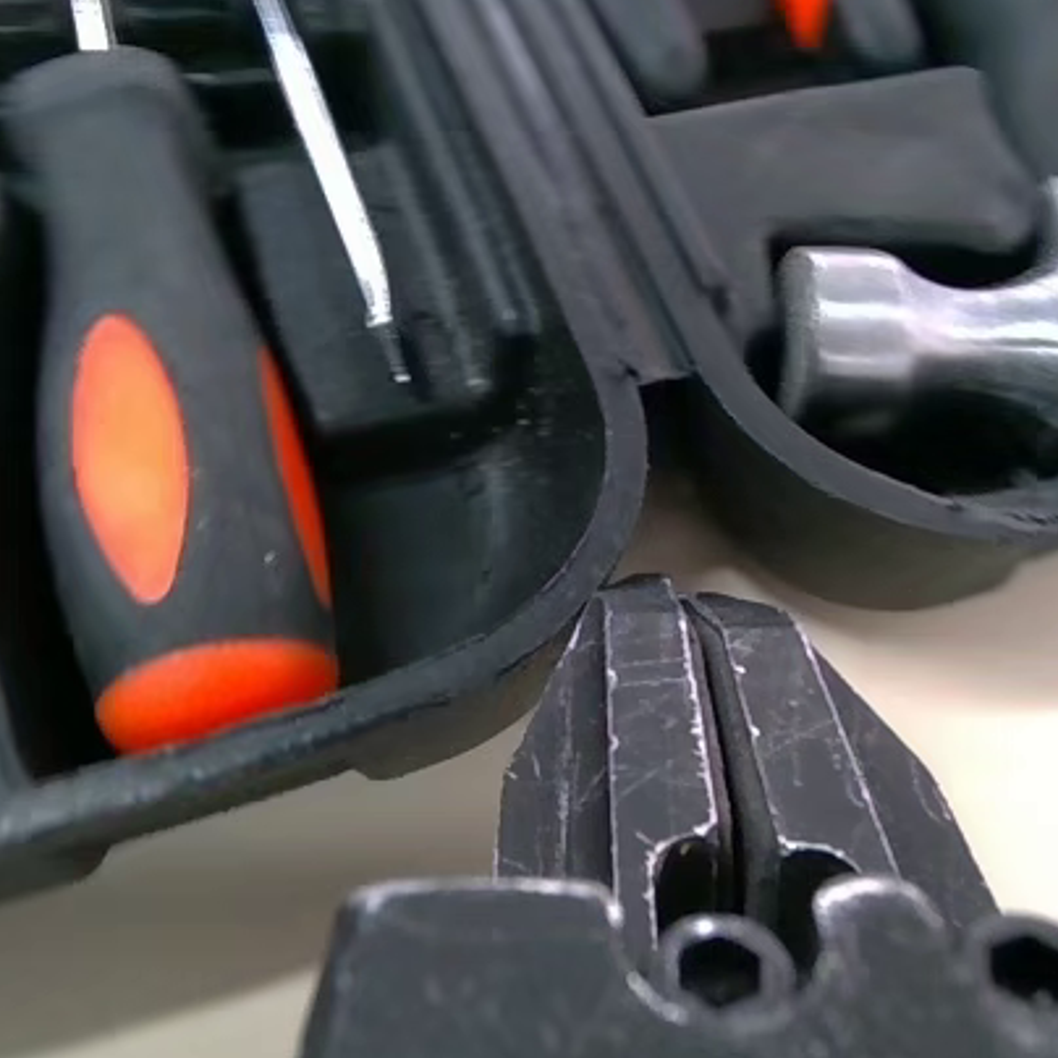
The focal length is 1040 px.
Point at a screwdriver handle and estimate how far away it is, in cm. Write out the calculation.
Location: (179, 493)
Endpoints: (41, 417), (274, 365)
Span in the image = √((274 - 41)² + (417 - 365)²) = 239 px
Physical span ≈ 2.6 cm
Depth = focal length × physical span / span in the image = 1040 × 2.6 / 239 = 11.3 cm
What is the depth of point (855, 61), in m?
0.160
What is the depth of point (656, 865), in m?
0.061
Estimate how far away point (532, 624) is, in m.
0.097
